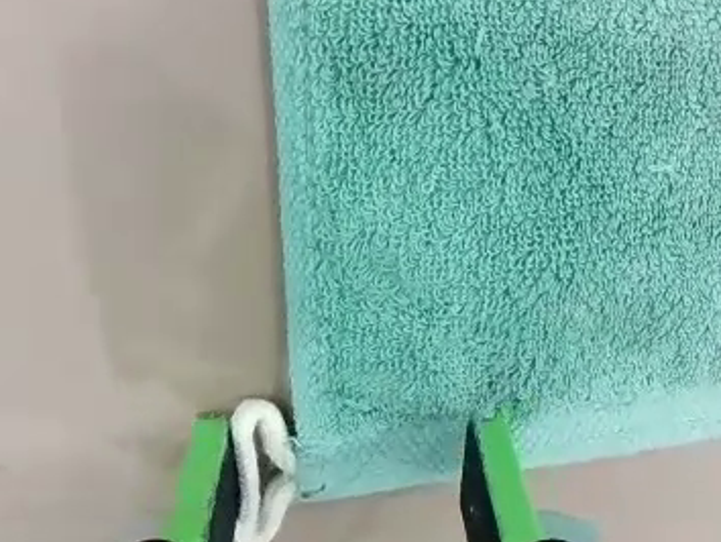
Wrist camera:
<question>Locate the towel with one point. Return JSON.</question>
<answer>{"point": [607, 78]}</answer>
<question>depth from camera for the surface at (671, 494)
Give it in centimeters. Return JSON.</question>
<answer>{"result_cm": 17.9}</answer>
<question>What's the distance between the surface at (567, 247) and the surface at (662, 359)? Give it in centimeters. Return JSON.</question>
<answer>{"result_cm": 4.1}</answer>
